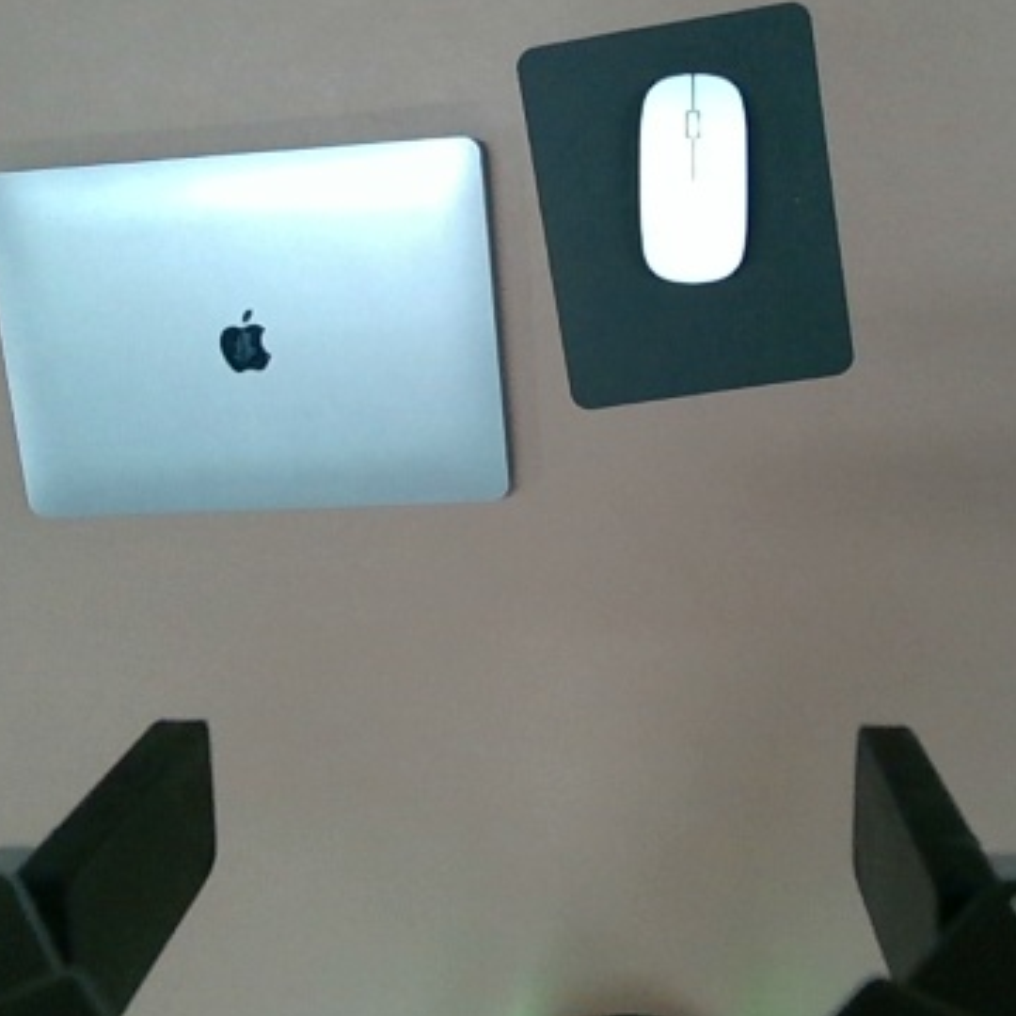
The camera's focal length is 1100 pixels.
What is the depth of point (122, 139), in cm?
63.8
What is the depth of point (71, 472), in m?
0.673
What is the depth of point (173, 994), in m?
0.738
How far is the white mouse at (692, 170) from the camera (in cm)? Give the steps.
Real size ≈ 11.3 cm
Edge pixels: (692, 74), (692, 283)
Apparent size = 283 - 74 = 209 px
Distance from the camera = focal length × real size / apparent size = 1100 × 11.3 / 209 = 59.5 cm
